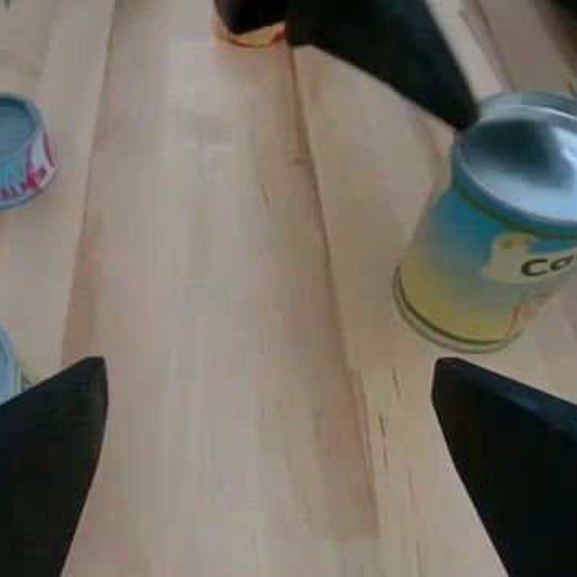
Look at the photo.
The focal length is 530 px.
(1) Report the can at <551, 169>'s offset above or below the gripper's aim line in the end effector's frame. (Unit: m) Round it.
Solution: 0.03 meters up
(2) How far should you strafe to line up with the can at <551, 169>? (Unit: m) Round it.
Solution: 0.10 meters right
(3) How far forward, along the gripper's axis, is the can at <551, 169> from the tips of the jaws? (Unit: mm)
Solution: 96 millimeters
